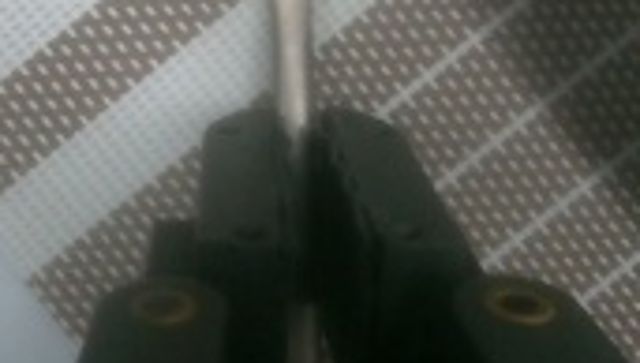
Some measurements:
**the depth at pixel (9, 334), in inches? Digits only.**
4.2

**Pixel (31, 80): less than 9 in from camera? (Y/N)**
Y

**Could you estimate how far pixel (31, 177) is from the camera, in inches? Digits only.**
4.1

**I want to know how far pixel (72, 162) is from the camera. Measure in inches. Digits only.**
4.1

**Quick sanity check: pixel (140, 54) more than 2 in out from the camera? (Y/N)**
Y

